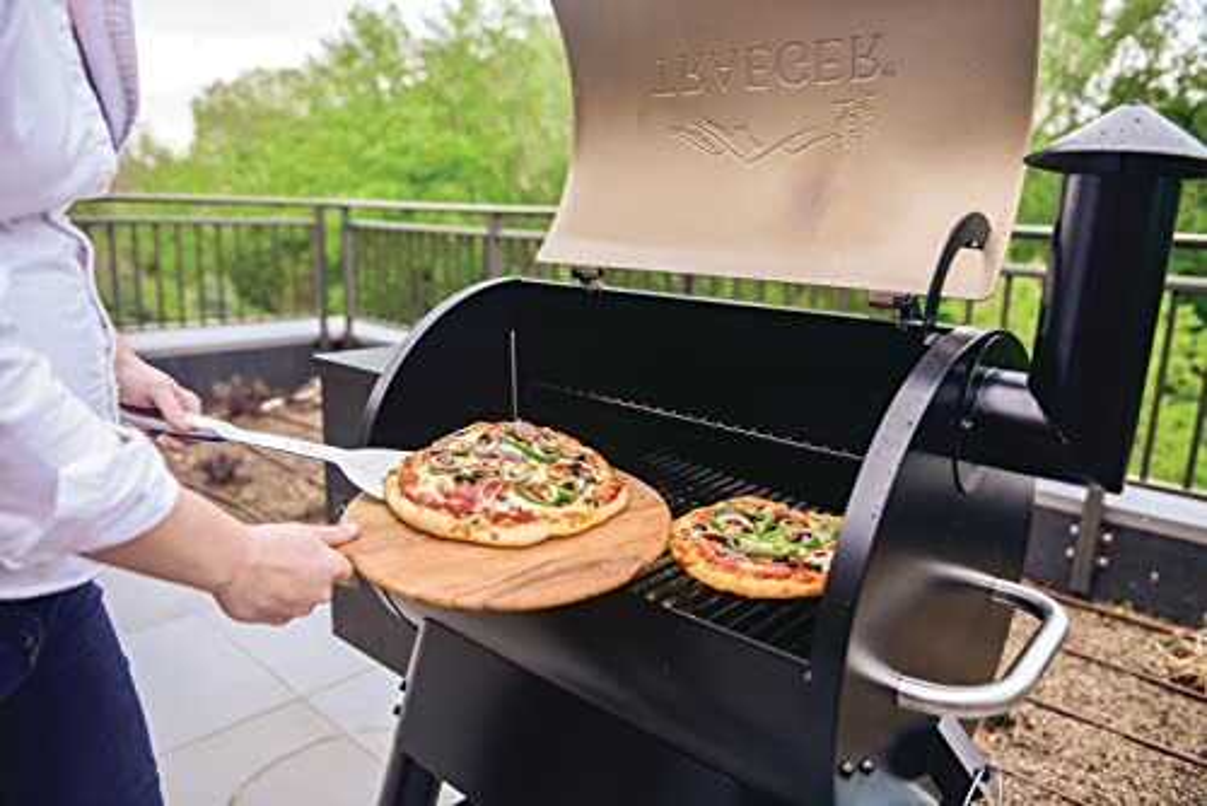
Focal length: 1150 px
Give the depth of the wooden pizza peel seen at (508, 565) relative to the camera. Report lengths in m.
1.131

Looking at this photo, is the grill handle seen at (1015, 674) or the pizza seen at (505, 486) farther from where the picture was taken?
pizza

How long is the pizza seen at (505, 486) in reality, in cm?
26.9

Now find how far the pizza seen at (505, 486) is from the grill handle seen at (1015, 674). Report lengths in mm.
565

